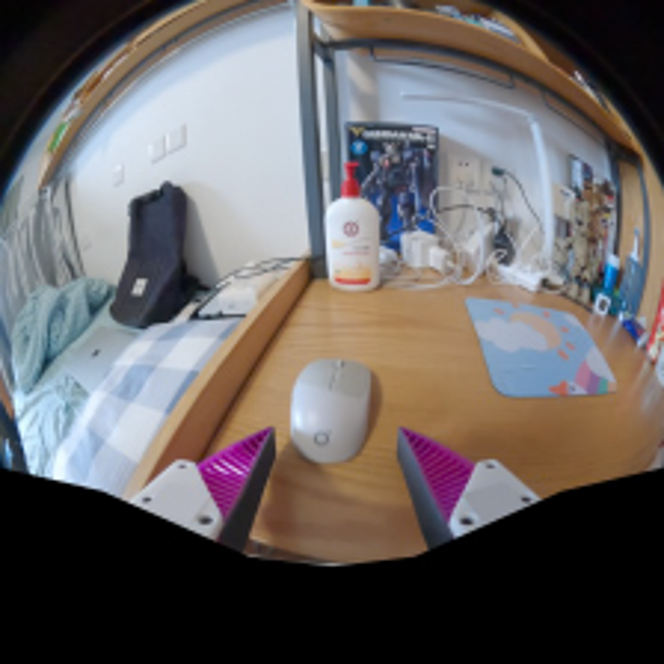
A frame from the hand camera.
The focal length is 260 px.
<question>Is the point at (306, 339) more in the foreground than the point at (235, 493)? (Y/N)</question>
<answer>N</answer>
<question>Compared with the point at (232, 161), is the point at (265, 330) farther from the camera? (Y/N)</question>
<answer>N</answer>
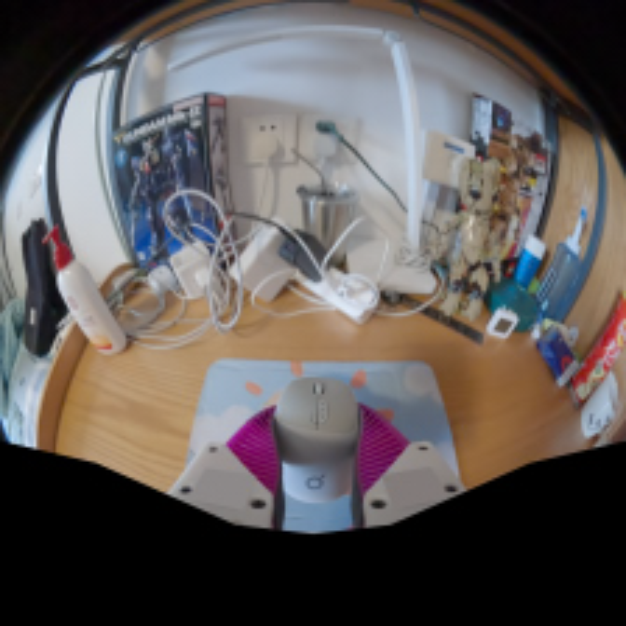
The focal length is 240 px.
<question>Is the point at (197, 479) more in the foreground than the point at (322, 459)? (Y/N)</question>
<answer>Y</answer>
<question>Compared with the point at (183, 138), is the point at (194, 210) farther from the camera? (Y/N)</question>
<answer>Y</answer>
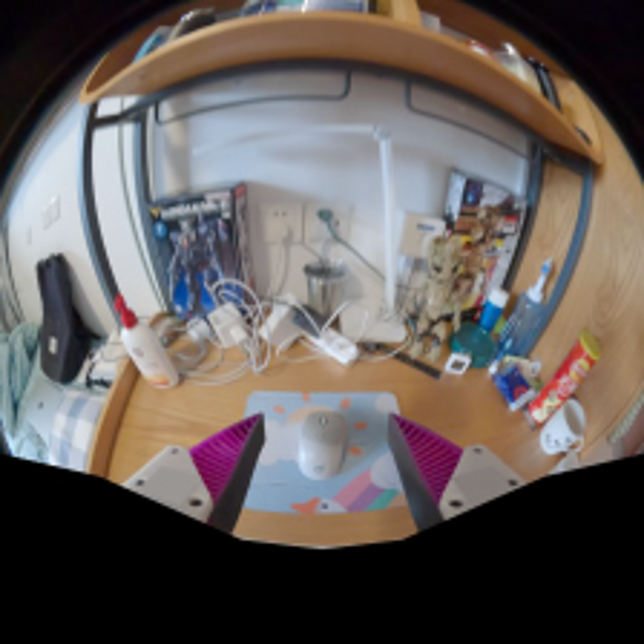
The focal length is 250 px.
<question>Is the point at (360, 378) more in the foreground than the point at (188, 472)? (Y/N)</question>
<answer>N</answer>
